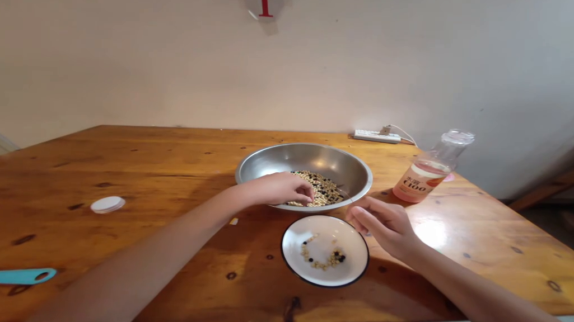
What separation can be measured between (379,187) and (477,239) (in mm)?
197

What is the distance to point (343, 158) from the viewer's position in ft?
1.184

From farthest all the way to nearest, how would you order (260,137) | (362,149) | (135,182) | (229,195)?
(260,137) > (362,149) > (135,182) > (229,195)

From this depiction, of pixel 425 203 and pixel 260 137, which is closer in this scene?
pixel 425 203

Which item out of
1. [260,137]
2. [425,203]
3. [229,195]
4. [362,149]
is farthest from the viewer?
[260,137]

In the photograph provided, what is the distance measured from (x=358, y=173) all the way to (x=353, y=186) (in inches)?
1.60

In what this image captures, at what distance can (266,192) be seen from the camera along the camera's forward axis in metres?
0.228

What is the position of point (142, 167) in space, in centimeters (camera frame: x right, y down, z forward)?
(-34.5, 2.1, 45.7)

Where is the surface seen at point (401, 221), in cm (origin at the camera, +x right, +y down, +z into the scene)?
(12.7, 9.0, 17.9)

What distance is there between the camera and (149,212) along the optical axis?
0.325 metres

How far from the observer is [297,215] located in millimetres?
298

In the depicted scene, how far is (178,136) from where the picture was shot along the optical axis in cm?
64.4

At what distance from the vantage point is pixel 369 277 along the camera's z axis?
0.213 m

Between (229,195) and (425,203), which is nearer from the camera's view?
(229,195)

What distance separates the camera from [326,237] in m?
0.262

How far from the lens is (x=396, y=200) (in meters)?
0.355

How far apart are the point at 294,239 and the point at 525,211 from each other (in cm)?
181.1

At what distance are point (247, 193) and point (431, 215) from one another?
1.176 feet

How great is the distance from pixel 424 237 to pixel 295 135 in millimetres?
544

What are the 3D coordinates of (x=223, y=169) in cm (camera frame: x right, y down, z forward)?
(-15.7, 3.1, 45.1)

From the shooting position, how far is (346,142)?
0.623m

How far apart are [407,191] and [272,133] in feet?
1.657
